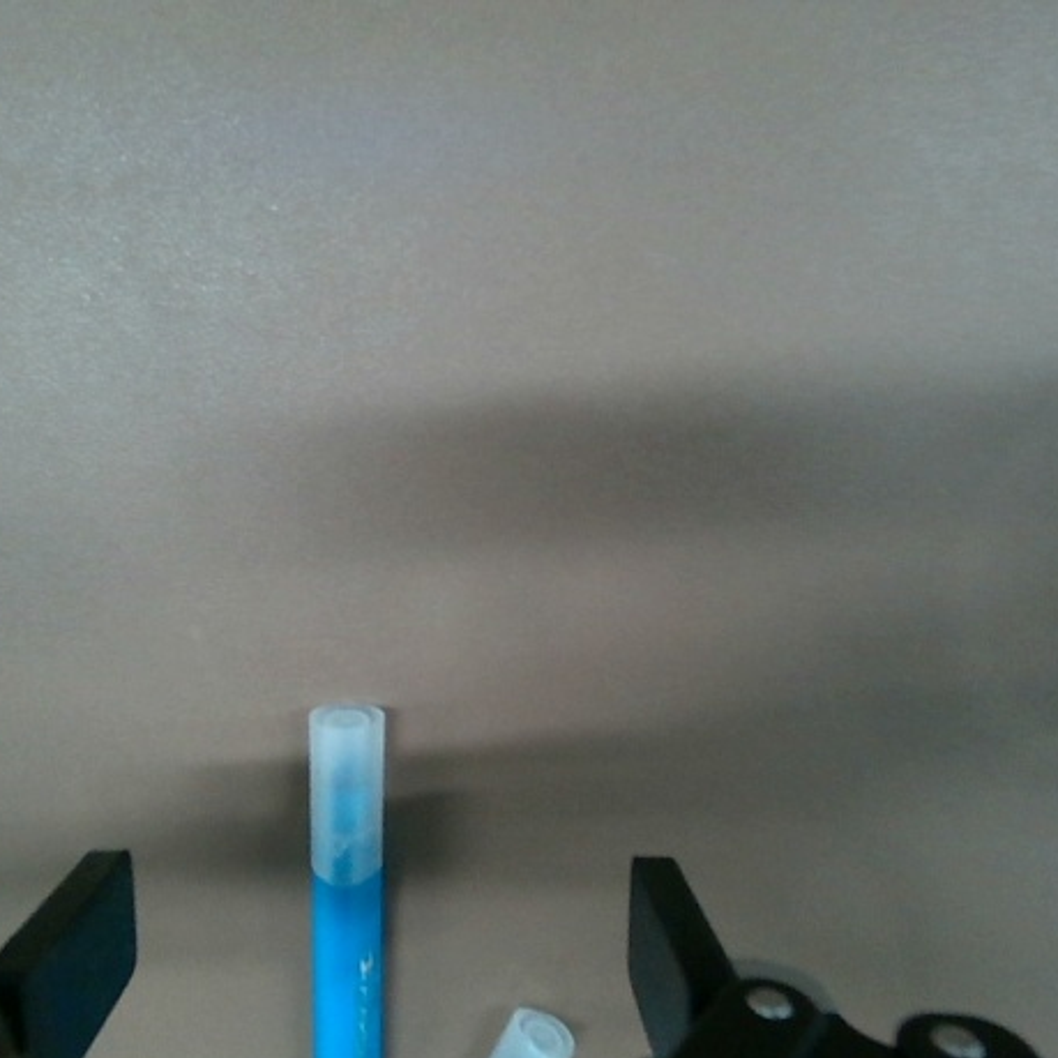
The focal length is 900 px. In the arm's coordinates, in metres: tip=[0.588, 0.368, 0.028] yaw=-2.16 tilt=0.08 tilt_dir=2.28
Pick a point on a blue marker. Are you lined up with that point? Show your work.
Blue marker: pixel (344, 727)
Spot straight below the gripper: (403, 798)
Gap right in the picture ≈ -0.012 m
Gap up in the picture ≈ 0.020 m
Picture right, in the arm's axes = (cos(yaw), sin(yaw)) = (cos(-2.16), sin(-2.16)) = (-0.556, -0.831)
Picture up, in the arm's axes = (-sin(yaw), cos(yaw)) = (0.831, -0.556)
Move = gap right · picture right + gap up · picture up = -0.012 · (-0.556, -0.831) + 0.020 · (0.831, -0.556) = (0.023, -0.001) m
New position = tip + move = (0.588, 0.368) + (0.023, -0.001) = (0.611, 0.367) m
Distance to move = √(0.023² + (-0.001)²) = 0.023 m
Lined up (within 0.02 m)? 0.023 ≥ 0.02, so no
